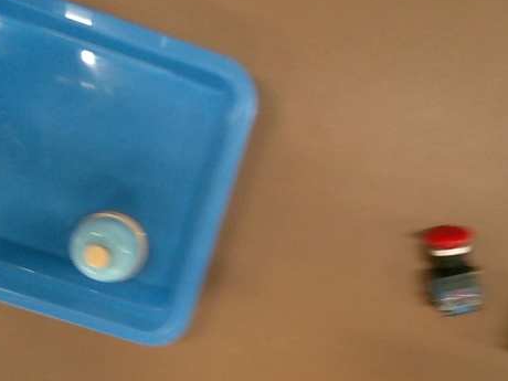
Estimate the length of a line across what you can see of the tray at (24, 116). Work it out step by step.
Physical size ≈ 26.5 cm
Edges: (2, 301), (90, 10)
Apparent size = √((90 − 2)² + (301 − 10)²) = 304 px
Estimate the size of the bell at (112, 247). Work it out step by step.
Physical size ≈ 6.7 cm
Edges: (69, 247), (147, 247)
Apparent size = 147 − 69 = 78 px
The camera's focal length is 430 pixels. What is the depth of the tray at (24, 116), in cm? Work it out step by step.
Distance from the camera = focal length × physical size / apparent size = 430 × 26.5 / 304 = 37.5 cm
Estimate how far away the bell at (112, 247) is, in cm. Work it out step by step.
Distance from the camera = focal length × physical size / apparent size = 430 × 6.7 / 78 = 36.9 cm
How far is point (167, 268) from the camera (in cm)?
41.2
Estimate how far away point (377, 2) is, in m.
0.35
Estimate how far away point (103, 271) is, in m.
0.37
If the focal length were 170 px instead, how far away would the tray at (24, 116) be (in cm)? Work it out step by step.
Distance from the camera = focal length × physical size / apparent size = 170 × 26.5 / 304 = 14.8 cm
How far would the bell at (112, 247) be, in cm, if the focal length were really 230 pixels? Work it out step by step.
Distance from the camera = focal length × physical size / apparent size = 230 × 6.7 / 78 = 19.8 cm
